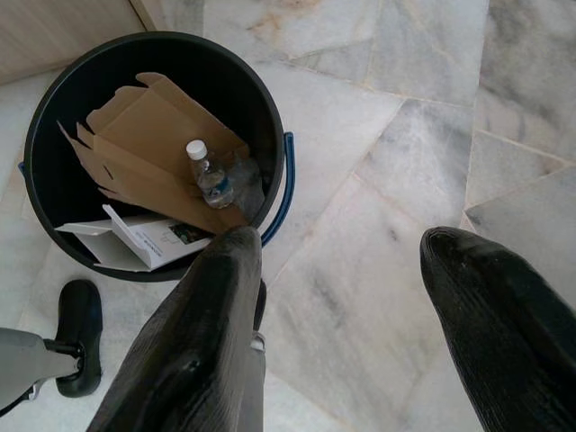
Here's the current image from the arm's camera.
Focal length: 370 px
Input: Give your best guess for how wide the plastic bottle at (209, 173) is. Reply in plain English.
Output: The plastic bottle at (209, 173): about 47 mm.
Input: How long is the plastic bottle at (209, 173)? Reply in plain English.
Output: It's about 120 mm long.
Input: Can you tell how far the rubbish bin is from the camera? Reply in plain English.
Output: It's about 488 mm away.
